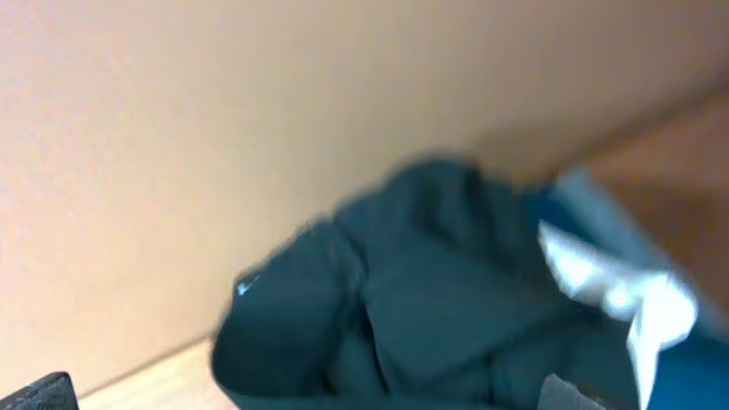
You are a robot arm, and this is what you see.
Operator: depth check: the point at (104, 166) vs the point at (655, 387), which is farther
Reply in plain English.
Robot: The point at (104, 166) is further away.
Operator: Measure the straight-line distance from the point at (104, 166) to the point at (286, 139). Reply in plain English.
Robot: Estimated: 14.1 centimetres.
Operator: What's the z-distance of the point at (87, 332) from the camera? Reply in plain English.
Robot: Around 49.4 centimetres.
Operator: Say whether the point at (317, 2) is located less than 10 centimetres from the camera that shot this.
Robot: no
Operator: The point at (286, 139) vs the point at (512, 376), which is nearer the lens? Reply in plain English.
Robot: the point at (512, 376)
